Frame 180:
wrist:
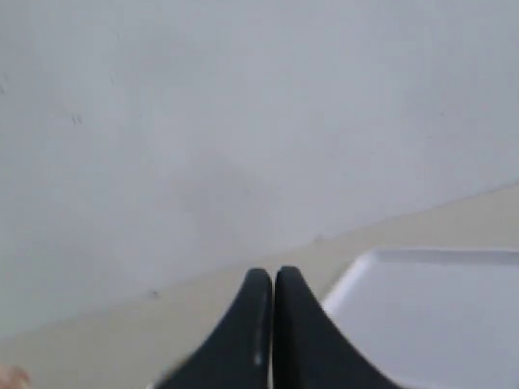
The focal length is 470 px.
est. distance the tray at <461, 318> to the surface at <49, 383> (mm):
592
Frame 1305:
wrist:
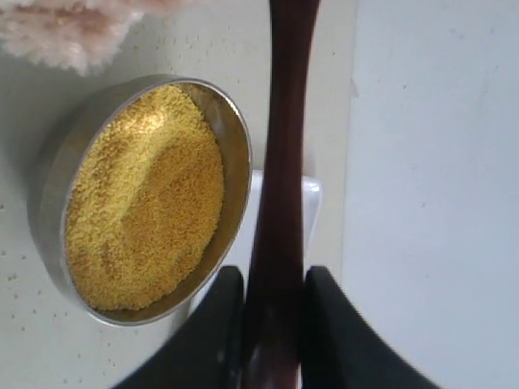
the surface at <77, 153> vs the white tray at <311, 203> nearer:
surface at <77, 153>
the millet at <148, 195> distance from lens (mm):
292
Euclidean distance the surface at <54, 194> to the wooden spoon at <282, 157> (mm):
147
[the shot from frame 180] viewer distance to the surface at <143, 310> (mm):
840
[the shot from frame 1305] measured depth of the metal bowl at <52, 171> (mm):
217
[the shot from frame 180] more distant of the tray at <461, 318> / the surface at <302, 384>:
tray at <461, 318>
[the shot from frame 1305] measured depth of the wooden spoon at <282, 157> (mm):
103
